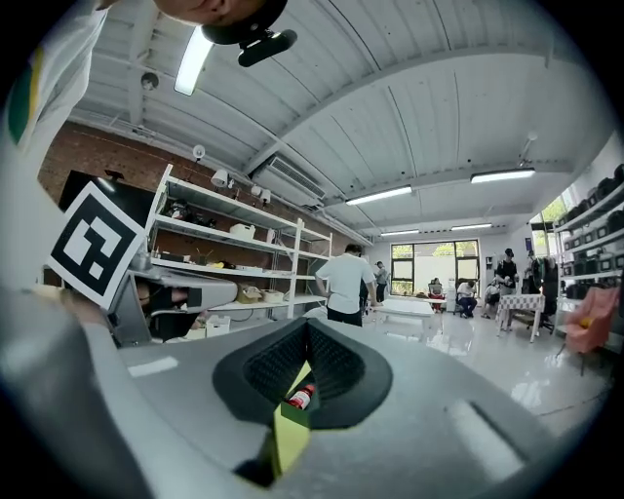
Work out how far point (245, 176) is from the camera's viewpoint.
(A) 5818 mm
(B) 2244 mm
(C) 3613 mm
B
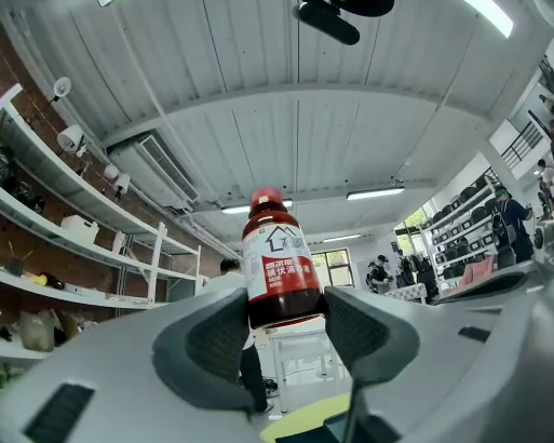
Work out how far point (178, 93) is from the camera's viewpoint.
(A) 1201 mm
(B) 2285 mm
A
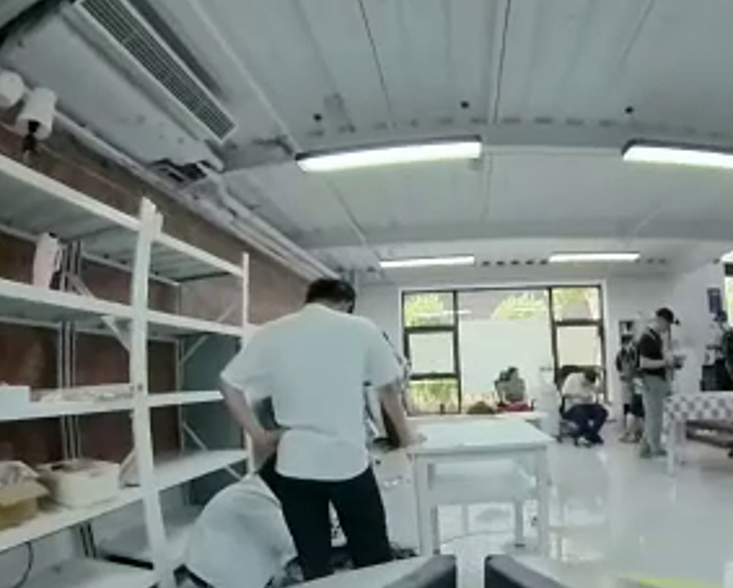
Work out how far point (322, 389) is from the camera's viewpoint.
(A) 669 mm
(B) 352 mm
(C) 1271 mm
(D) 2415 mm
C
